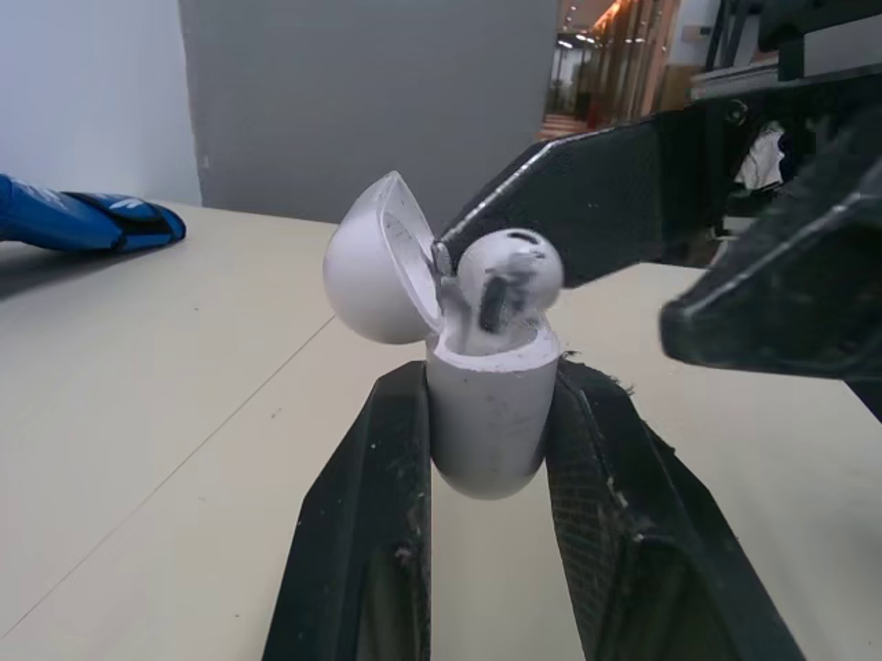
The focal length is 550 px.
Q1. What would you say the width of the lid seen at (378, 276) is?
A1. 1.5 cm wide.

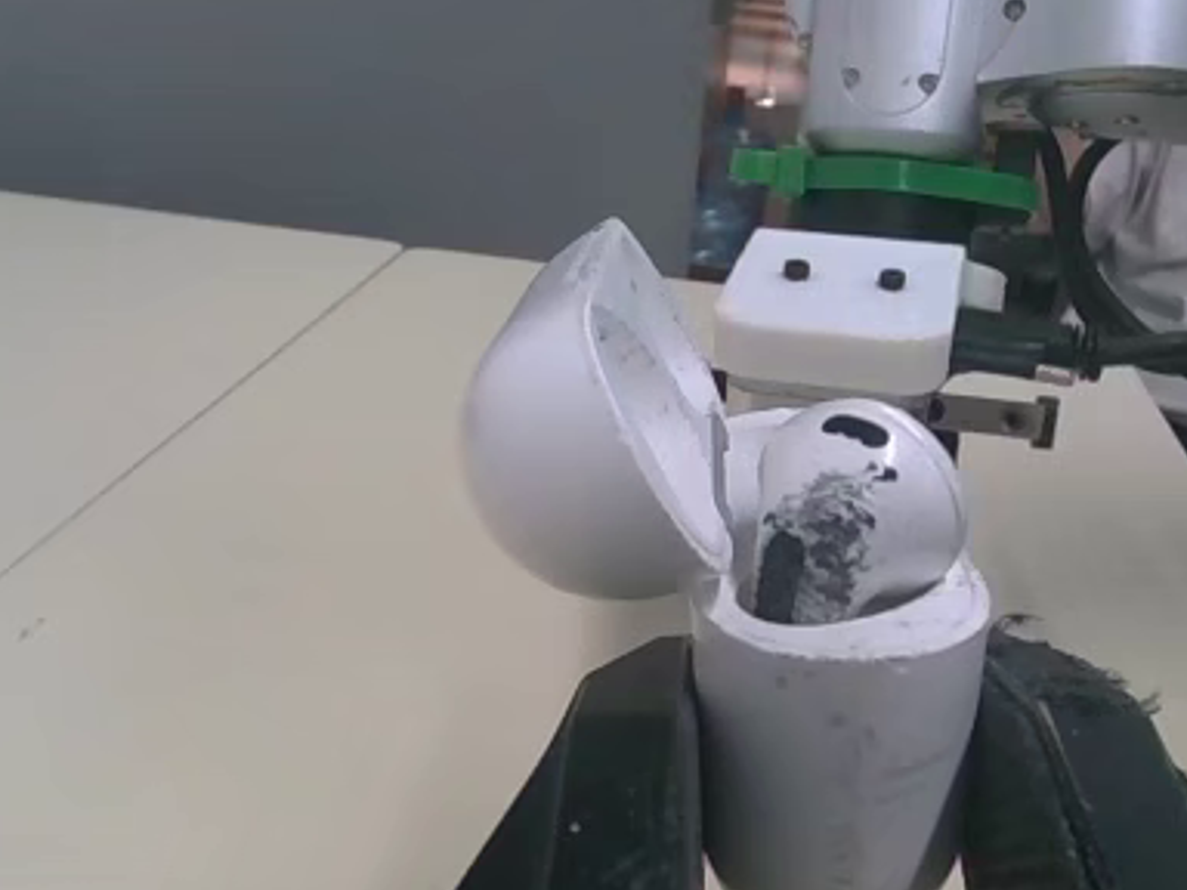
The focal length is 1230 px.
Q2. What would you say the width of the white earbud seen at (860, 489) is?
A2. 1.4 cm wide.

